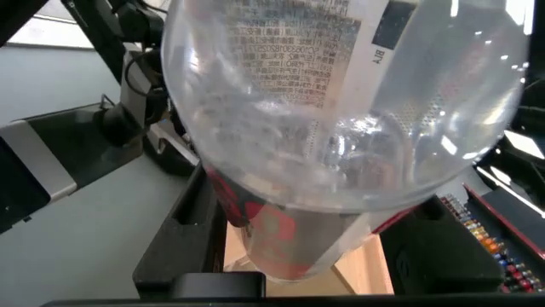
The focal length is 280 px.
depth of the surface at (40, 141): 18.7 in
3D dist the surface at (86, 283) to the surface at (56, 49): 51.4 in
range to the surface at (56, 49): 61.8 in
line length the surface at (40, 141) to the surface at (124, 263): 39.2 in
the surface at (124, 263) depth (from camera): 50.1 in
the surface at (67, 182) camera distance: 19.0 in
sensor-to-surface at (47, 51) distance: 59.1 in
camera distance difference the surface at (86, 283) vs the surface at (77, 159): 23.0 in
